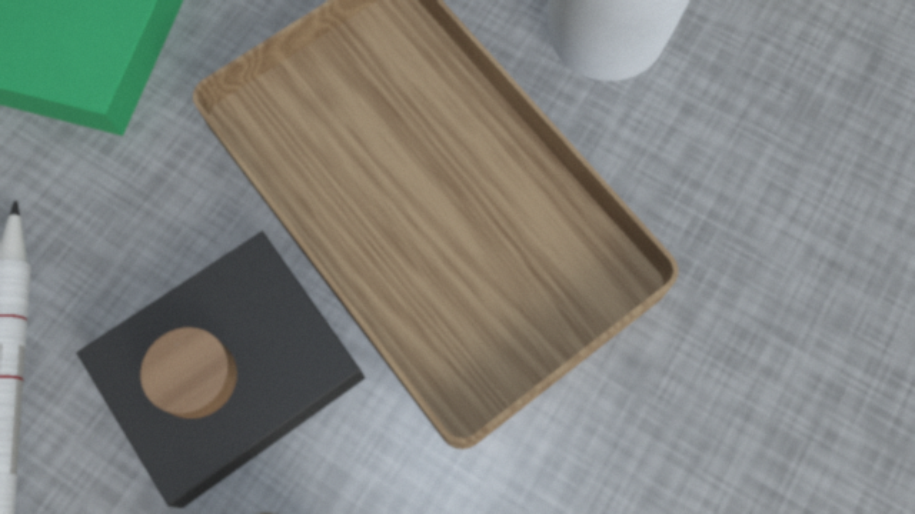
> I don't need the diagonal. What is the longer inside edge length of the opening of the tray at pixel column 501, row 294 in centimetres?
14.2 centimetres
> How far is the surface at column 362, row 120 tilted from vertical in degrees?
90°
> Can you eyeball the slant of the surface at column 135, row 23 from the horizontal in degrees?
1°
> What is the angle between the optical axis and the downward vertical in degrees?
19°
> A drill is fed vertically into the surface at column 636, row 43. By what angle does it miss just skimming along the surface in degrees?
3°
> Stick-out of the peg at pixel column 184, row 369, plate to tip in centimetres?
1.0 centimetres
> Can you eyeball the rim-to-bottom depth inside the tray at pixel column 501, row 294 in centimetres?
1.4 centimetres
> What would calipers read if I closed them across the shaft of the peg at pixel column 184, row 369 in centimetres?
2.4 centimetres
